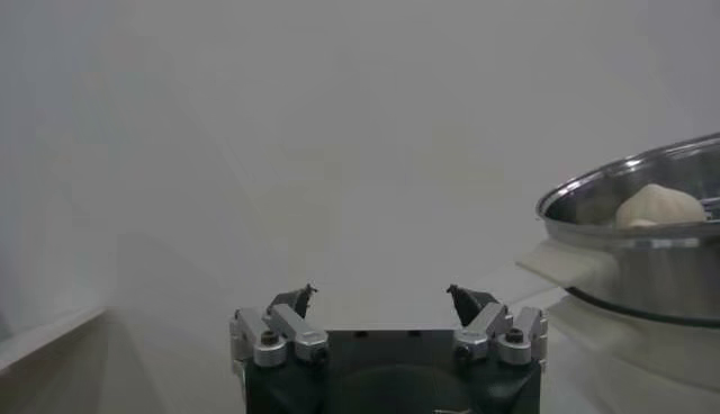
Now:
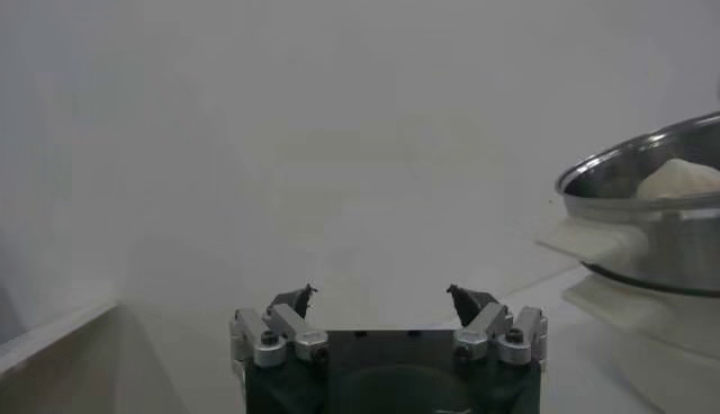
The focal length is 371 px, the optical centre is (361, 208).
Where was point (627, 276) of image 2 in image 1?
[600, 299]
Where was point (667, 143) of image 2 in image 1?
[644, 168]
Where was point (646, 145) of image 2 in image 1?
[624, 170]
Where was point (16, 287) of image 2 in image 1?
[2, 291]
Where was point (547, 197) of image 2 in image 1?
[531, 216]
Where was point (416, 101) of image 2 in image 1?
[408, 117]
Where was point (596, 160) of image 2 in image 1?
[577, 183]
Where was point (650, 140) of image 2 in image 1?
[627, 165]
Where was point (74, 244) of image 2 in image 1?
[64, 249]
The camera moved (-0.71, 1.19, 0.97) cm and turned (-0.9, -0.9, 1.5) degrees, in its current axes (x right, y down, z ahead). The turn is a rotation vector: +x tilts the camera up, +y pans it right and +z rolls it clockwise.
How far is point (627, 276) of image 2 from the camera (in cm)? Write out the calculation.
In image 1: (600, 299)
Lens distortion: small
With the camera's turn undone = (600, 299) rotated by (0.9, 0.9, -1.5) degrees = (610, 287)
Shift in x = 610 - 627 = -17 px
Pixels from centre = 610 - 361 = 249 px
Depth = (focal length * move right - pixels from centre * move ahead) / shift = (371 * (-0.71) - 249 * 0.97) / (-17) = (-263.41 - 241.53) / (-17) = -504.94 / (-17) = 29.7 cm
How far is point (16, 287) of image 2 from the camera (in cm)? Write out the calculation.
In image 1: (2, 291)
Lens distortion: small
With the camera's turn undone = (2, 291) rotated by (0.9, 0.9, -1.5) degrees = (17, 293)
Shift in y = 293 - 287 = 6 px, too small to triangulate
Depth by eye: about 62.3 cm
